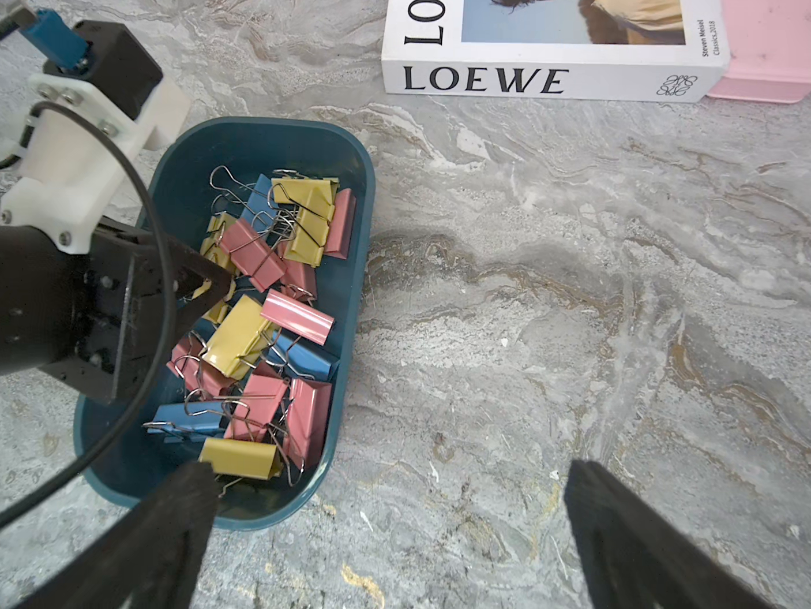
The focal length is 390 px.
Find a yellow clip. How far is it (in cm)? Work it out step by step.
Position in the image: (244, 459)
Opposite edges: (200, 453), (281, 463)
Apparent size = sqrt((281 - 200)**2 + (463 - 453)**2) = 82 px
Actual size ~ 5.5 cm
Distance = focal length * actual size / apparent size = 390 * 5.5 / 82 = 26.2 cm
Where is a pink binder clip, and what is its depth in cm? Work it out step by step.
Position in the image: (306, 321)
Opposite edges: (265, 301), (328, 332)
Apparent size = sqrt((328 - 265)**2 + (332 - 301)**2) = 70 px
Actual size ~ 5.1 cm
Distance = focal length * actual size / apparent size = 390 * 5.1 / 70 = 28.4 cm
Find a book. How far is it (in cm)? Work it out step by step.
Position in the image: (556, 9)
Opposite edges: (387, 10), (721, 10)
Apparent size = 721 - 387 = 334 px
Actual size ~ 27.3 cm
Distance = focal length * actual size / apparent size = 390 * 27.3 / 334 = 31.9 cm
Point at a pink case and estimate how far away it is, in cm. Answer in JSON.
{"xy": [775, 21], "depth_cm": 31.5}
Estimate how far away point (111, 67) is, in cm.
17.2
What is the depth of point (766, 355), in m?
0.272
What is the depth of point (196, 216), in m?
0.321
